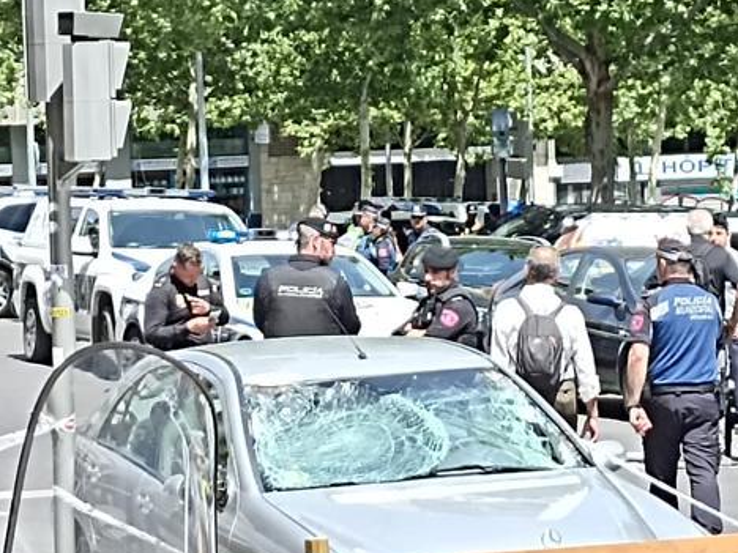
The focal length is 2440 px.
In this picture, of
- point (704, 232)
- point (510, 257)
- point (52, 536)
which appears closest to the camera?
point (52, 536)

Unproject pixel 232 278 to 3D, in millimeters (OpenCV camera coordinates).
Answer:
(-1303, 15, 23308)

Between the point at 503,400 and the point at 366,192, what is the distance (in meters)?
52.7

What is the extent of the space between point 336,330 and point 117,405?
445 inches

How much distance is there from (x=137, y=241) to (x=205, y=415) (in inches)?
974

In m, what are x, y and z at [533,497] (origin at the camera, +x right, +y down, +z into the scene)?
(0.64, 0.86, 9.49)

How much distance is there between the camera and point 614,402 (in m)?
21.3

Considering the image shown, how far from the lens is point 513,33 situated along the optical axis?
141 feet

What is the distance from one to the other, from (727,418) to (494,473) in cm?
864

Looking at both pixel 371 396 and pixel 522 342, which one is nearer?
pixel 371 396

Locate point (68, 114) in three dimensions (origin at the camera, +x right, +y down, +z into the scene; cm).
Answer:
(-134, -73, 1088)

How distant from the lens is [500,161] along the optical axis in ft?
154

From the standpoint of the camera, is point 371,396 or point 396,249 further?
point 396,249

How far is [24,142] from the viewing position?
252 feet

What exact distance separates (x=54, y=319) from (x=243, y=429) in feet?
5.14

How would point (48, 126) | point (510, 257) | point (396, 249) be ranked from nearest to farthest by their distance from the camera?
point (48, 126) → point (510, 257) → point (396, 249)

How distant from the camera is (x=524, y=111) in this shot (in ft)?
253

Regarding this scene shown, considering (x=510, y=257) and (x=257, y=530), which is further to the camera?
(x=510, y=257)

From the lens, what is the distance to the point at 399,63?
37.2 m

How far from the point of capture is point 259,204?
79.7 metres

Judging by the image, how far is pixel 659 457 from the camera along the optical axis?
12478 mm

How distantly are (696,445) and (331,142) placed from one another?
62882 millimetres

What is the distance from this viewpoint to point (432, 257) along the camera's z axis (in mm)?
15312
